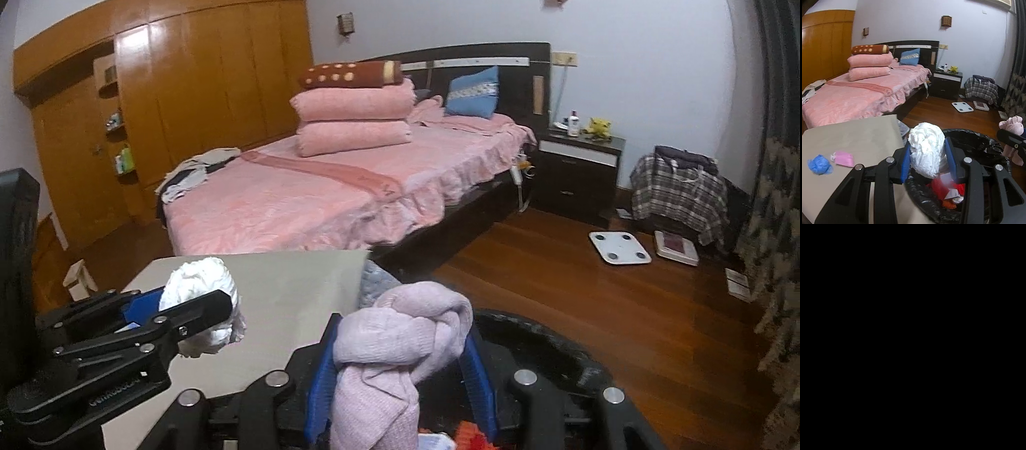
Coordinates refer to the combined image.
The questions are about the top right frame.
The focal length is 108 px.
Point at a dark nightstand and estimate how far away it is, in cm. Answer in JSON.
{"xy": [945, 81], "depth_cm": 171.2}
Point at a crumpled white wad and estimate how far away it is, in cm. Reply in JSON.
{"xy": [927, 150], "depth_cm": 9.9}
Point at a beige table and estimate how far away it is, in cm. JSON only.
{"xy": [850, 135], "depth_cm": 33.8}
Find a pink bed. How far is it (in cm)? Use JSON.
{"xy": [855, 94], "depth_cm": 76.8}
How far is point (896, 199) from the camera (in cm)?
19.0
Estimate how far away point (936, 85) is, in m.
1.80
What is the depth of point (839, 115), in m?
0.51
